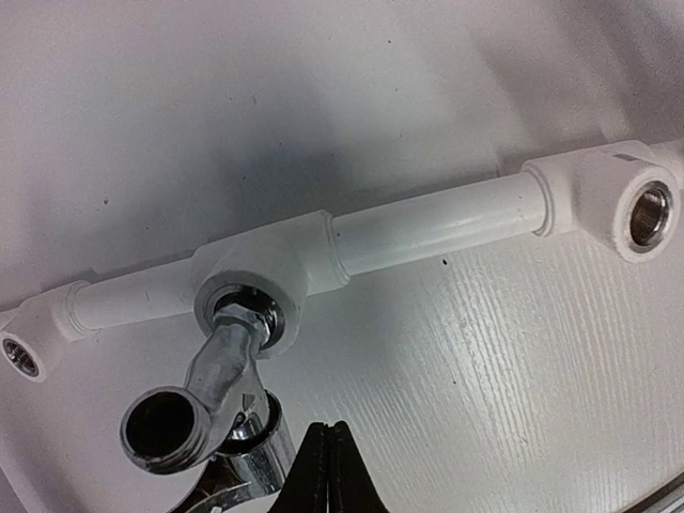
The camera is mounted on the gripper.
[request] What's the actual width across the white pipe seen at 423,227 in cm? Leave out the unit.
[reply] 2.3
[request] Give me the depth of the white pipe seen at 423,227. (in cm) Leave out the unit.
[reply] 13.7
